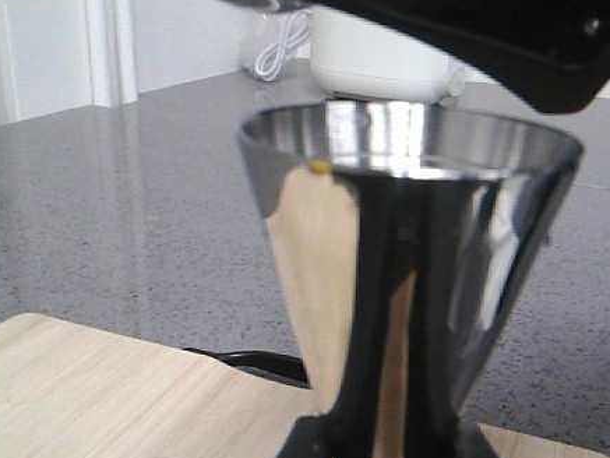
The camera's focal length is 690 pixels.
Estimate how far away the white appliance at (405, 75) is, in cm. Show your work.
Physical size: about 21.0 cm
Edge pixels: (311, 44), (457, 93)
Apparent size = sqrt((457 - 311)^2 + (93 - 44)^2) = 154 px
Distance = focal length * physical size / apparent size = 690 * 21.0 / 154 = 94.1 cm
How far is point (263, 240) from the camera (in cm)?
48.7
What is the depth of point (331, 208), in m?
0.075
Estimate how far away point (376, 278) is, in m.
0.079
